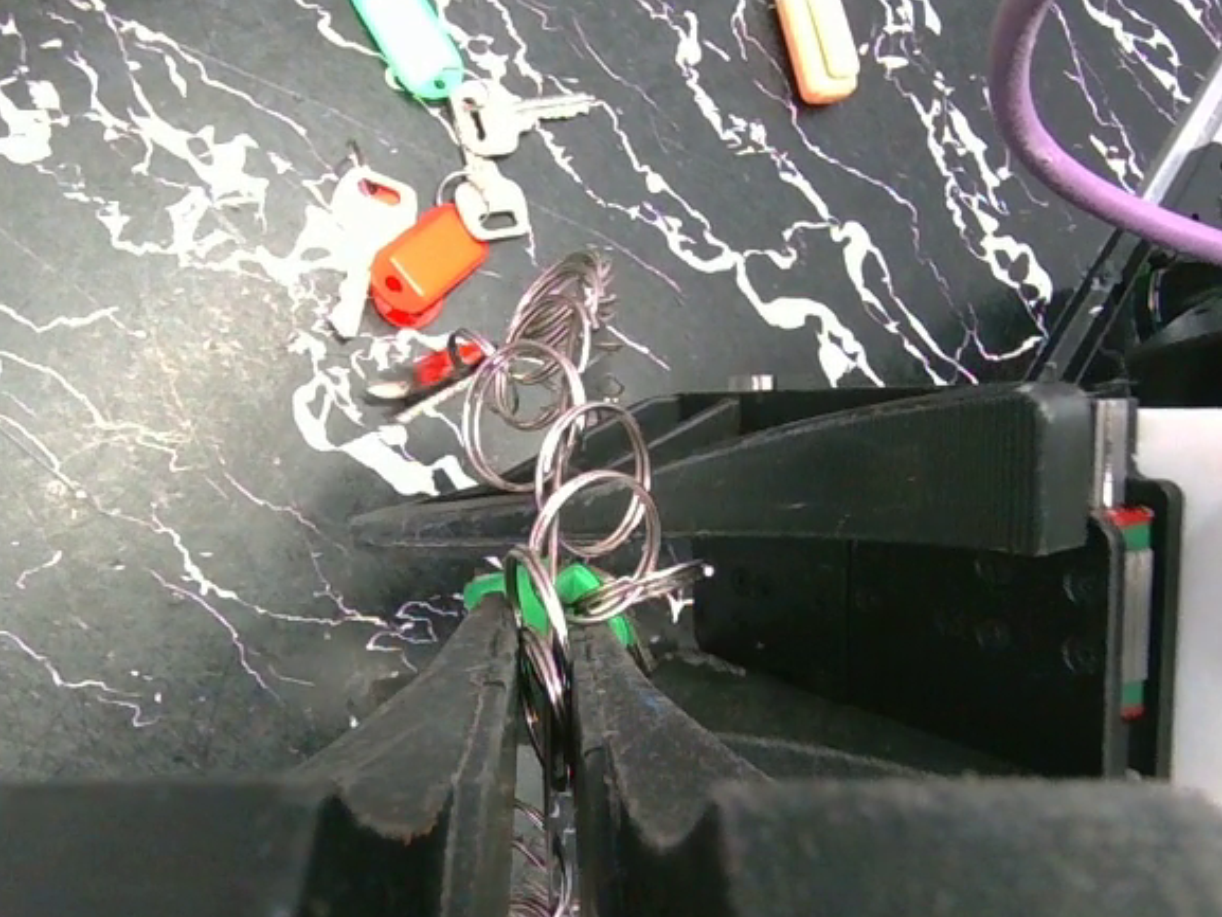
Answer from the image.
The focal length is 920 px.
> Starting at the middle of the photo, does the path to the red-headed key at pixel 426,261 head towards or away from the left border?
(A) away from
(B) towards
B
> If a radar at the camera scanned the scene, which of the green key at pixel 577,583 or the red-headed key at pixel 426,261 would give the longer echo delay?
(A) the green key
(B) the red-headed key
B
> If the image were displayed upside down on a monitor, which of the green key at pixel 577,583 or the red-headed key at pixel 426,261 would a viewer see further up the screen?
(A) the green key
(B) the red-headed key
A
